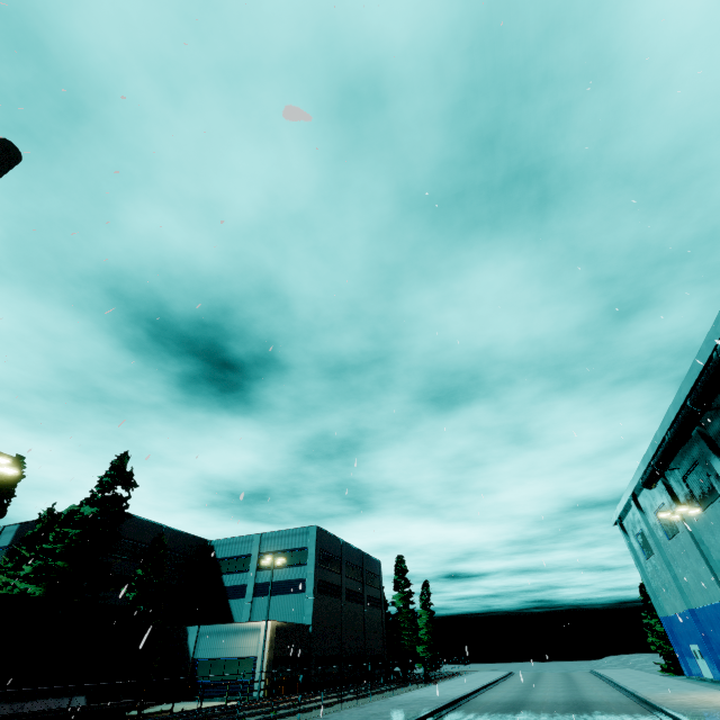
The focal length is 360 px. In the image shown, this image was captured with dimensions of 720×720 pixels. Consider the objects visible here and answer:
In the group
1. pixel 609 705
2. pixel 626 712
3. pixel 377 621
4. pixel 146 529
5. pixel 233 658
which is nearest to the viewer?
pixel 626 712

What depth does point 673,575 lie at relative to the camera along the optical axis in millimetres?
35031

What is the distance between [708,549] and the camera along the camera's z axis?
28.0 meters

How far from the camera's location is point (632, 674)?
138 ft

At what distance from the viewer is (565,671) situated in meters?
57.8

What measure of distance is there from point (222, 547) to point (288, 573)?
11148 millimetres

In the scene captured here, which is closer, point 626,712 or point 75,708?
point 75,708

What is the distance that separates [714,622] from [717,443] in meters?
18.8

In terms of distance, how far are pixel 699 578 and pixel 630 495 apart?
8.97 metres

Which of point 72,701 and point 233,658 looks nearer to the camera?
point 72,701

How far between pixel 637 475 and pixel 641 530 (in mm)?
11254

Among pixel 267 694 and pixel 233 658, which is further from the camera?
pixel 233 658

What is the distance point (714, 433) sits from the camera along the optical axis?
23422 millimetres

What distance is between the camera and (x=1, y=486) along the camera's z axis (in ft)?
89.1

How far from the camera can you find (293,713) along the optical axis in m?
19.8

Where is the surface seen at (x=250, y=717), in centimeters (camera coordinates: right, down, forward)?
(-597, 1944, 1959)

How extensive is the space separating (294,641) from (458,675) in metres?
33.7

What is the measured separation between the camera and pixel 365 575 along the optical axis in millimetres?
54562

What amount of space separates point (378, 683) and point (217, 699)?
60.3 feet

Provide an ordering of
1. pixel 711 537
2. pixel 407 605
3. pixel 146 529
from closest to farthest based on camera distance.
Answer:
pixel 711 537, pixel 146 529, pixel 407 605

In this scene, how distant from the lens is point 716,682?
104ft

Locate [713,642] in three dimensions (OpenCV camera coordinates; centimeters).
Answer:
(3061, 2447, 3114)

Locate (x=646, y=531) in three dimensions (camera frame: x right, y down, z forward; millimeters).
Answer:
(30371, 18199, 38188)
